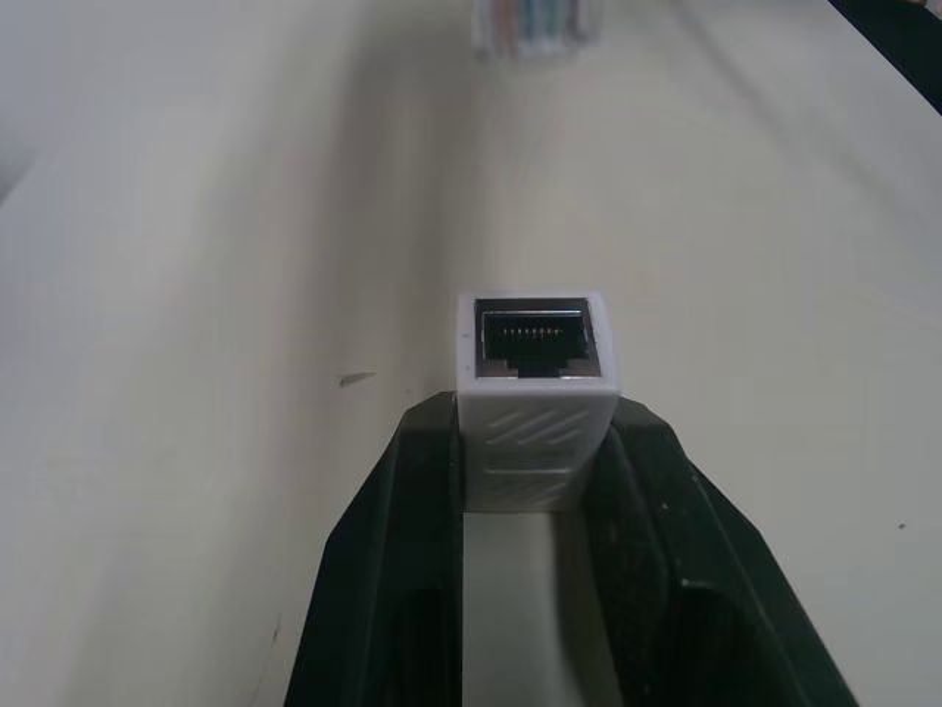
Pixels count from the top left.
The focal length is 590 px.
Q: For a 9 mm opening, is the small white boxy coupler narrow enough?
A: no
Q: How far off is the small white boxy coupler from whoever took this picture? No need to be exact.
A: 76 mm
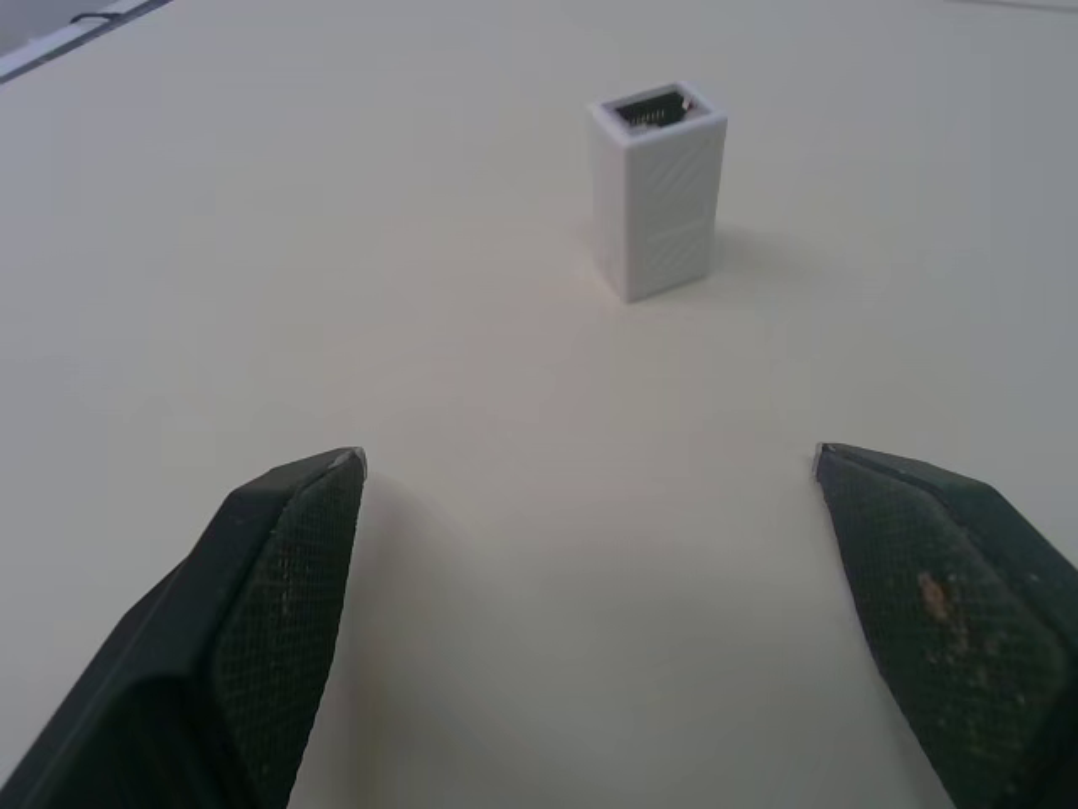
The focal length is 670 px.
Q: How far off is the white coupler from whoever took this picture? No need to be exact.
A: 117 mm
